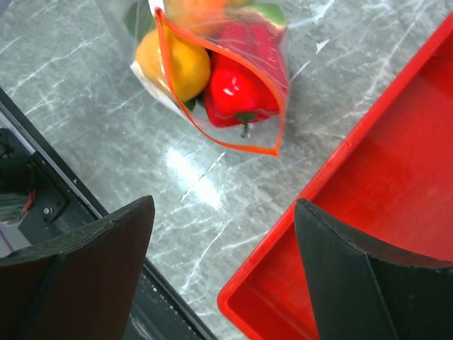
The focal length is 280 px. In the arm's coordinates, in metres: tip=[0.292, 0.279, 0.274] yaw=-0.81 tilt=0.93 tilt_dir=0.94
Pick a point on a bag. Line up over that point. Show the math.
Bag: pixel (208, 57)
Going straight down, the gripper lands at: (272, 188)
Error right in the image ≈ -0.034 m
Error up in the image ≈ 0.117 m
Image right, in the arm's axes = (cos(yaw), sin(yaw)) = (cos(-0.81), sin(-0.81)) = (0.689, -0.724)
Image up, in the arm's axes = (-sin(yaw), cos(yaw)) = (0.724, 0.689)
Move = error right * image right + error up * image up = -0.034 * (0.689, -0.724) + 0.117 * (0.724, 0.689) = (0.061, 0.105) m
Target = tip + move = (0.292, 0.279) + (0.061, 0.105) = (0.353, 0.384) m
Length of the move = sqrt(0.061^2 + 0.105^2) = 0.121 m
Lined up before moving (within 0.02 m)? 0.121 >= 0.02, so no
